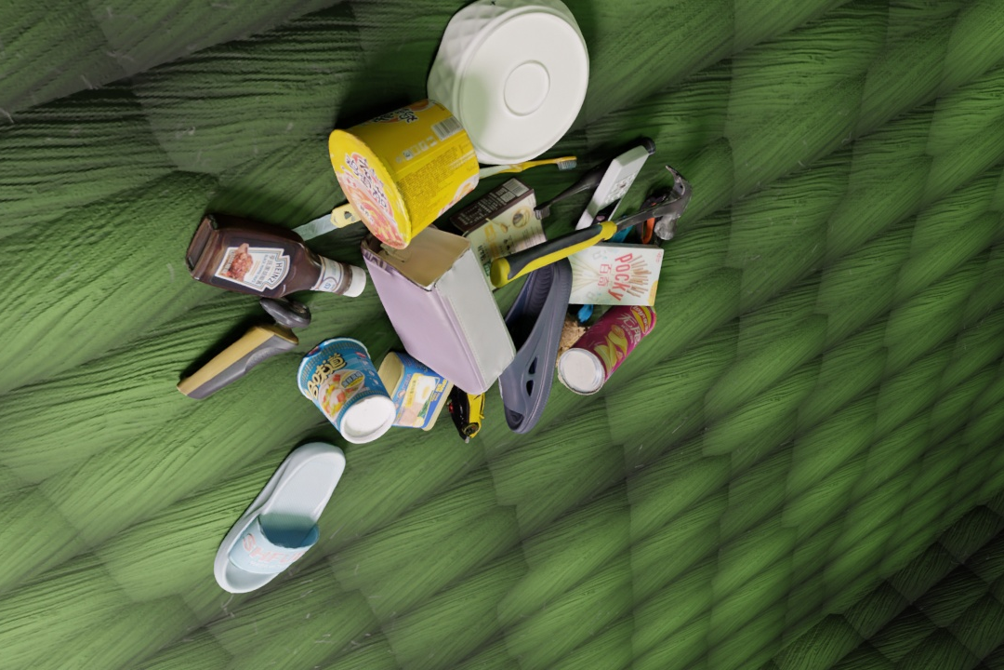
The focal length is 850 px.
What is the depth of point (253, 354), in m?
0.929
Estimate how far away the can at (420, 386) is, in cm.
113.1
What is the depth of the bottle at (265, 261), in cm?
92.9
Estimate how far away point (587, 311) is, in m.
1.217
